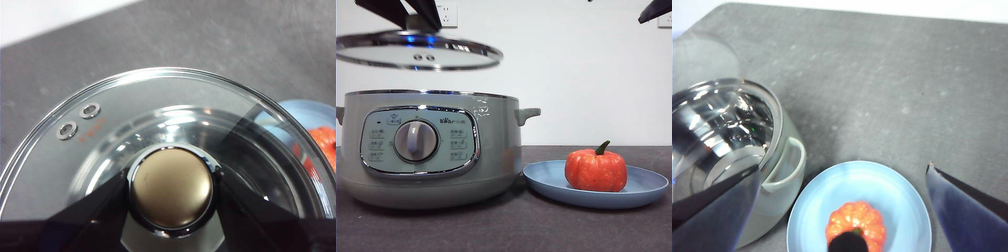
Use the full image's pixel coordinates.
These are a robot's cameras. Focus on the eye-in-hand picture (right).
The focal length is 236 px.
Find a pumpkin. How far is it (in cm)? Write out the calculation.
Position in the image: (855, 226)
Endpoints: (829, 219), (885, 230)
Size in the image = √((885 - 829)² + (230 - 219)²) = 57 px
Physical size ≈ 7.2 cm
Distance = focal length × physical size / size in the image = 236 × 7.2 / 57 = 29.8 cm
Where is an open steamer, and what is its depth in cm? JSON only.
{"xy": [719, 131], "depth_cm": 42.8}
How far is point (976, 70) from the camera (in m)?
0.506
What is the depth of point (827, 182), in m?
0.390
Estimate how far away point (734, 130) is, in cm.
43.8
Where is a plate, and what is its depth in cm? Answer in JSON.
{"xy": [903, 199], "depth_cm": 36.1}
